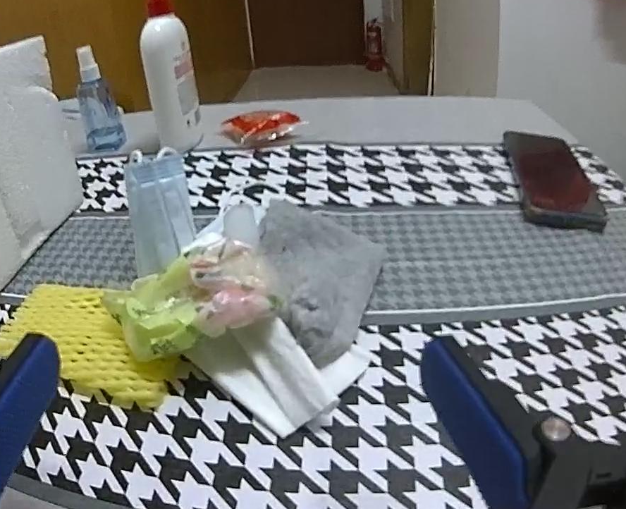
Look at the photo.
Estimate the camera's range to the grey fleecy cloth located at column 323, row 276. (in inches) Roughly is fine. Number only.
9
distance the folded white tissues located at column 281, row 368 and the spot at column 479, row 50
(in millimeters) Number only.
1504
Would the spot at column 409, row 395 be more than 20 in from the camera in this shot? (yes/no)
no
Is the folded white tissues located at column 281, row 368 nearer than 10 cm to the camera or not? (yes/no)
no
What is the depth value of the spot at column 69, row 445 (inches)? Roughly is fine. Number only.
7
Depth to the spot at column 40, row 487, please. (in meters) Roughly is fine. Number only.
0.15
